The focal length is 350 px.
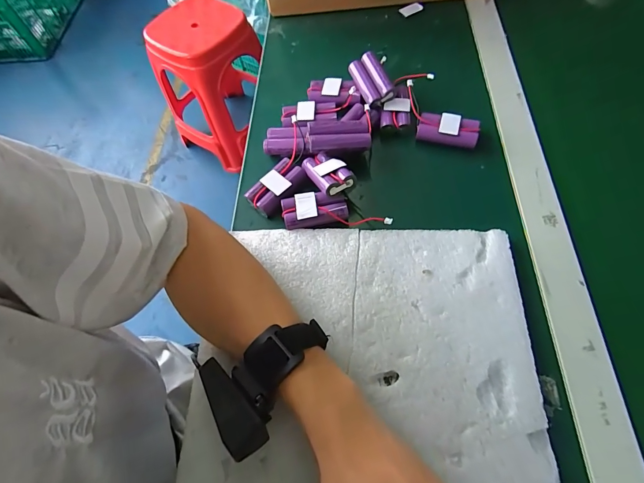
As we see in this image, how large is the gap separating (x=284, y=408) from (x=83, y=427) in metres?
0.133

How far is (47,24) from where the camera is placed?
1755 millimetres

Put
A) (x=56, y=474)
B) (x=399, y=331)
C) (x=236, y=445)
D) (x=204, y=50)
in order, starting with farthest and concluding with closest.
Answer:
(x=204, y=50) > (x=399, y=331) > (x=236, y=445) > (x=56, y=474)

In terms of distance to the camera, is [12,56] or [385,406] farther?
[12,56]

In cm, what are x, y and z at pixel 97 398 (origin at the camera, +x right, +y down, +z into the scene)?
(-15.0, 10.5, 23.3)

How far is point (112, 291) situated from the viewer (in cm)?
24.7

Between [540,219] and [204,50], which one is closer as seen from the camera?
[540,219]

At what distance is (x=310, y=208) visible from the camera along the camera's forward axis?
0.354 metres

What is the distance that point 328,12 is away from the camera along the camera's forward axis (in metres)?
0.536

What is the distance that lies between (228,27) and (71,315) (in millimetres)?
1047

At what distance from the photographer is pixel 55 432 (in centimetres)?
19.1

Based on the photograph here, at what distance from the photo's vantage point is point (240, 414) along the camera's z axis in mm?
245

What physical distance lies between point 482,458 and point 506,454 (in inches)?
0.69

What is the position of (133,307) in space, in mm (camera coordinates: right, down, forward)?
(-153, 54, 283)

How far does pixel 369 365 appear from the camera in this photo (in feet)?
0.958

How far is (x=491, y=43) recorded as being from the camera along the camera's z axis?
1.521ft

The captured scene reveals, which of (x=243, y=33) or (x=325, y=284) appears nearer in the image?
(x=325, y=284)

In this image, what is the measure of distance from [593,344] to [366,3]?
1.712 feet

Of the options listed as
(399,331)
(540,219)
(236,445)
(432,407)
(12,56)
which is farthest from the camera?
(12,56)

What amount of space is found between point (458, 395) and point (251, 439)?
0.162m

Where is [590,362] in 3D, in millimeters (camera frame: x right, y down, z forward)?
(221, 100, 288)

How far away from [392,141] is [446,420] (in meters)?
0.297

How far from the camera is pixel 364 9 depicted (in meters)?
0.530
